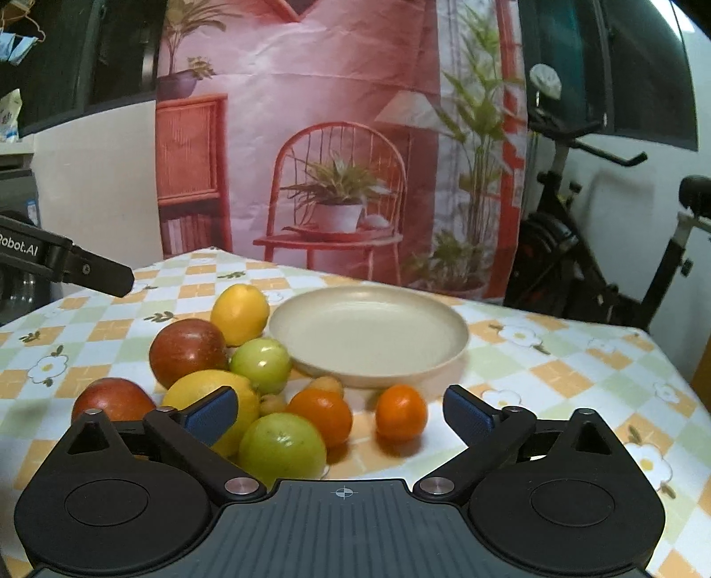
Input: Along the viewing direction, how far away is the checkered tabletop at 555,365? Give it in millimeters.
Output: The camera is 289 millimeters from the checkered tabletop at 555,365.
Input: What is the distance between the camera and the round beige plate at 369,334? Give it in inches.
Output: Approximately 13.4 inches.
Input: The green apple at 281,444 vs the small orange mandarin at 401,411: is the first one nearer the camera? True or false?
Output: True
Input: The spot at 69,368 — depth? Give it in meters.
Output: Roughly 0.255 meters from the viewpoint.
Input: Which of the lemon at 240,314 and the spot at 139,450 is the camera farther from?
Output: The lemon at 240,314 sits farther back.
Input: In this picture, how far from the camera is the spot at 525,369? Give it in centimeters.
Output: Around 28.3 centimeters.
